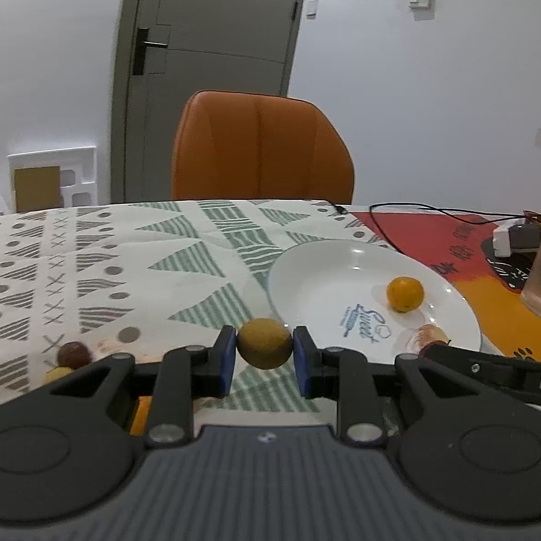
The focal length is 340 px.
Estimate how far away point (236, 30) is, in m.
1.390
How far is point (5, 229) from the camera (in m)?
0.352
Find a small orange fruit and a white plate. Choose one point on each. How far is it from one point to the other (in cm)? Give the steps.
Small orange fruit: at (404, 291), depth ≈ 31.1 cm
White plate: at (329, 285), depth ≈ 34.2 cm
Offset in the image plane ≈ 7.1 cm
Depth offset = 34.2 - 31.1 = 3.1 cm
Total distance = sqrt(offset in the image plane^2 + depth offset^2) = sqrt(7.1^2 + 3.1^2) = 7.7 cm
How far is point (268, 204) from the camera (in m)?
0.533
